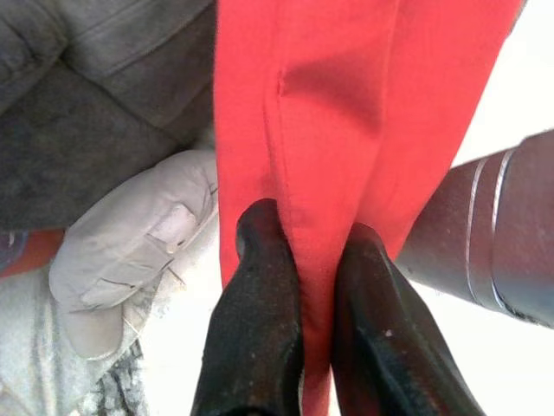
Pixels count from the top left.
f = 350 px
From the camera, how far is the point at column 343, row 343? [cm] 6.3
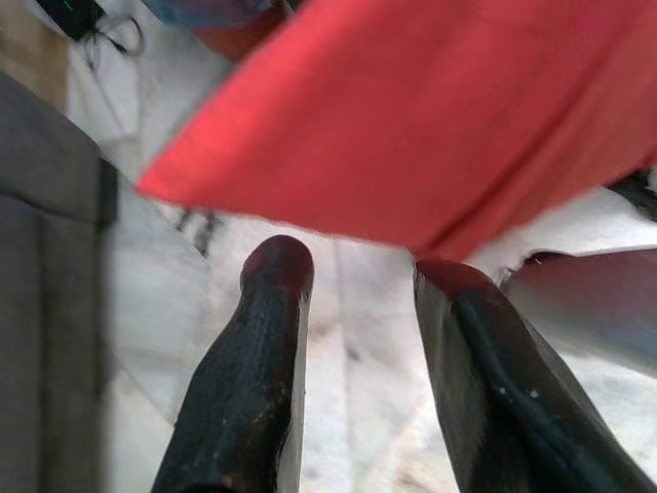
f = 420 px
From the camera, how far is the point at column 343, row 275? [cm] 76.7
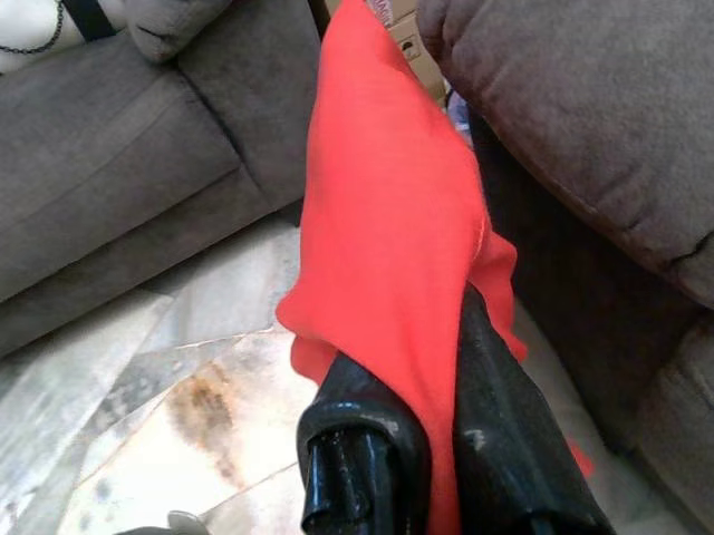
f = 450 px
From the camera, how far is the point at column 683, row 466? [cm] 27.5
